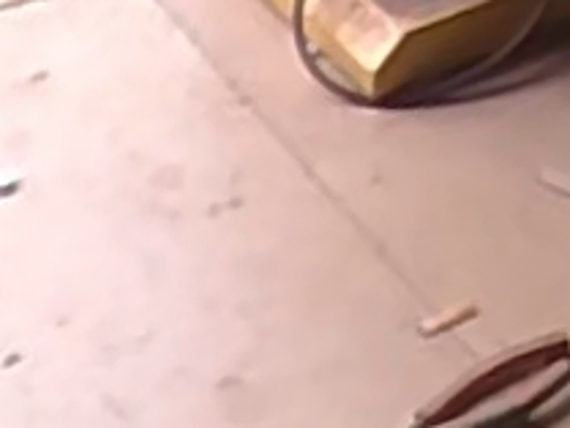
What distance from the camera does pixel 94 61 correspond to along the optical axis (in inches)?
48.65

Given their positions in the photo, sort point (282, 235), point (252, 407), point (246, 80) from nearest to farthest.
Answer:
point (252, 407)
point (282, 235)
point (246, 80)

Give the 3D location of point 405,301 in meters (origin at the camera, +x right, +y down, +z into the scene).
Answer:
(0.075, 0.055, 1.034)

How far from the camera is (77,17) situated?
128.1 centimetres

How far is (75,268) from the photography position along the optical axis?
106.0cm

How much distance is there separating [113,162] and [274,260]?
15.1cm

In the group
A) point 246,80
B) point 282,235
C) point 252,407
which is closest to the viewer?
point 252,407

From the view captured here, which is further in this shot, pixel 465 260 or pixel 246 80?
pixel 246 80

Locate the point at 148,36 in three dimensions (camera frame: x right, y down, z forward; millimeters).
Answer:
(-102, -133, 1254)

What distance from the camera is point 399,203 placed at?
1103 mm

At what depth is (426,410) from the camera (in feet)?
3.134

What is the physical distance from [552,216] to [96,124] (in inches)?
12.87

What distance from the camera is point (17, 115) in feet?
3.867

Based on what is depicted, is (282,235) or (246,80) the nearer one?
(282,235)

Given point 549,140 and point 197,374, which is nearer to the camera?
point 197,374

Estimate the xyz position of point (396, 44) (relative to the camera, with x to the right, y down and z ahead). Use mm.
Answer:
(79, -120, 1171)

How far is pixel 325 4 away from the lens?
1218 millimetres

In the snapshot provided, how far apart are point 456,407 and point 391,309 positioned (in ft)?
0.324

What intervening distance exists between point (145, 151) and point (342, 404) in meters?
0.271

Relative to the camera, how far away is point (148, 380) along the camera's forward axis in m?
0.980

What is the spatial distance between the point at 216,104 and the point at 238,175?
0.266 feet

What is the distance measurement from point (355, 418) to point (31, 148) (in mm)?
329

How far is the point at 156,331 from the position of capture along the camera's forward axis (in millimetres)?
1008
